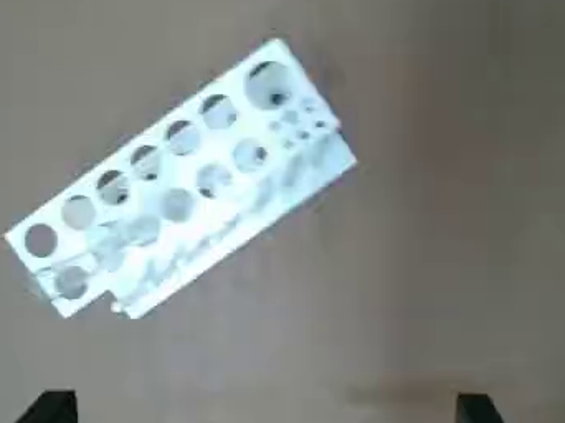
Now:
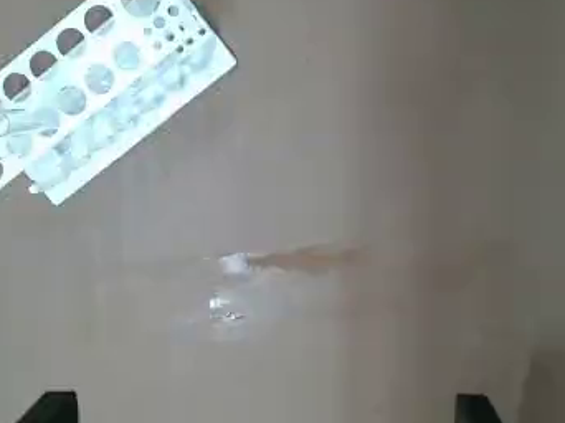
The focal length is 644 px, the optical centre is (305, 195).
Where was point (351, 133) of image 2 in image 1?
[485, 247]
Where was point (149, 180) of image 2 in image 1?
[245, 295]
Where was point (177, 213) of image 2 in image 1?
[275, 336]
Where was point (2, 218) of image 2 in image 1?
[68, 334]
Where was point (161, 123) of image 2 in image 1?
[263, 228]
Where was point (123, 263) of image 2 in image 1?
[206, 392]
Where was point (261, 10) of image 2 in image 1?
[387, 104]
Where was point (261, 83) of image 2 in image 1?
[383, 187]
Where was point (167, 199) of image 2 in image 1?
[265, 318]
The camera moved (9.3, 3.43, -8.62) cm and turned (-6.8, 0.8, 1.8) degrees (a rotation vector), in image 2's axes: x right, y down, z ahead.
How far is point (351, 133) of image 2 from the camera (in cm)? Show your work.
Match in image 1: (485, 247)
Lens distortion: small
Without the rotation = (485, 247) rotated by (6.8, -0.8, -1.8) degrees = (475, 165)
Shift in x = 475 - 351 = 124 px
Pixels from centre = 475 - 305 = 170 px
Depth = (focal length · move right - pixels from centre · move ahead) / shift = (644 · 9.3 - 170 · (-8.62)) / 124 = (5989.2 - (-1465.4)) / 124 = 7454.6 / 124 = 60.1 cm
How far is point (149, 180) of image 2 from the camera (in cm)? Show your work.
Match in image 1: (245, 295)
Lens distortion: small
Without the rotation = (245, 295) rotated by (6.8, -0.8, -1.8) degrees = (239, 220)
Shift in x = 239 - 149 = 90 px
Pixels from centre = 239 - 305 = -66 px
Depth = (focal length · move right - pixels from centre · move ahead) / shift = (644 · 9.3 - (-66) · (-8.62)) / 90 = (5989.2 - 568.92) / 90 = 5420.28 / 90 = 60.2 cm
